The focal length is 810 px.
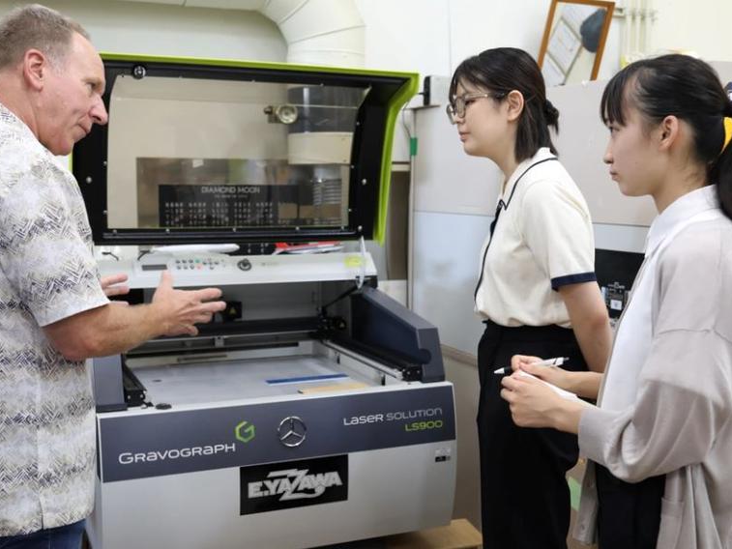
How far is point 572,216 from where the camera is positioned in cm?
163

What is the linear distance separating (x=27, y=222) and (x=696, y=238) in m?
0.93

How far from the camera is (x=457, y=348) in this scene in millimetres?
2609

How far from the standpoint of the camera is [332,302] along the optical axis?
2.45 metres

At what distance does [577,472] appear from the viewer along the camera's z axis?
2.12 m

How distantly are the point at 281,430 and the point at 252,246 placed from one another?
0.67 m

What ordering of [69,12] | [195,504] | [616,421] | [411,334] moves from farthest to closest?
[69,12] > [411,334] > [195,504] > [616,421]

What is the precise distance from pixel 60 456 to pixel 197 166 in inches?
42.7

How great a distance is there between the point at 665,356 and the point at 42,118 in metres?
1.01

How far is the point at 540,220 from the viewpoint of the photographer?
1.62m

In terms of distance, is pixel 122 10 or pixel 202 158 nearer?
pixel 202 158

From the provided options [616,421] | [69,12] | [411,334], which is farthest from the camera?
[69,12]

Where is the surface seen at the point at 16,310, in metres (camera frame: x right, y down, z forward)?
(-0.52, 0.05, 1.22)

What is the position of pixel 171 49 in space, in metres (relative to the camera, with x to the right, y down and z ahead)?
(-0.63, -0.73, 2.63)

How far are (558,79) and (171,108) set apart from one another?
1.46 m

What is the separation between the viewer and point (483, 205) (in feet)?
8.00

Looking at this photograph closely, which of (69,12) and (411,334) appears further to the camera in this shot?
(69,12)

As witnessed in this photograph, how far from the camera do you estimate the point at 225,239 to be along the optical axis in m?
2.18

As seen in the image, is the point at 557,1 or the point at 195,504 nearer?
the point at 195,504

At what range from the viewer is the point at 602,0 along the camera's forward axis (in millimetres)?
2936

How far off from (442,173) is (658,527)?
5.43ft

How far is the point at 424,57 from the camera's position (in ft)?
9.69

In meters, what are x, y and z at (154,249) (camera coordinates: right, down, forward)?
(-0.57, -0.07, 2.19)
